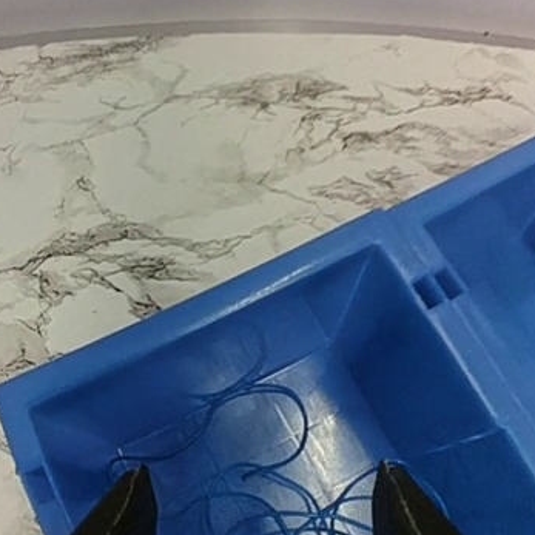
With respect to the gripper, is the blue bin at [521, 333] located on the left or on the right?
Right.
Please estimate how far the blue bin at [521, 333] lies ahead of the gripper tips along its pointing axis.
17cm.
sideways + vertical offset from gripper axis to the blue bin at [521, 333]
16cm right, 9cm down.
